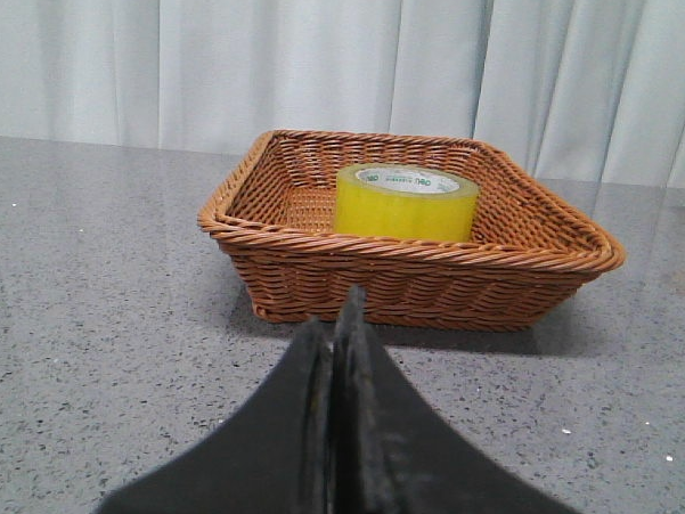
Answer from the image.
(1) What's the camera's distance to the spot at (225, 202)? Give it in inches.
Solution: 13.3 inches
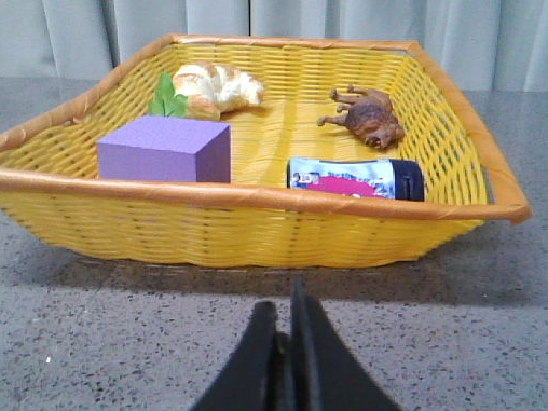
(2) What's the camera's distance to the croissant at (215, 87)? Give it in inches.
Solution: 20.5 inches
